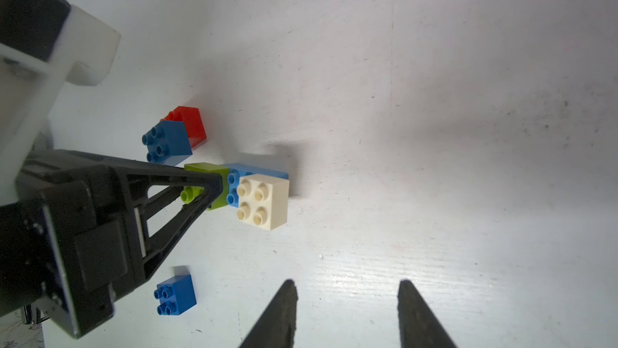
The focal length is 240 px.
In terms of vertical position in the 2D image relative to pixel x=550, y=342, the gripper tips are further up.
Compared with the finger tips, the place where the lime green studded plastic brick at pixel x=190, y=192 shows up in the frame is higher.
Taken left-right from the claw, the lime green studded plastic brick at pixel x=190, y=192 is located 4.6 in to the left.
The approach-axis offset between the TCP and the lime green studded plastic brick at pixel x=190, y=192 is 3.5 in.
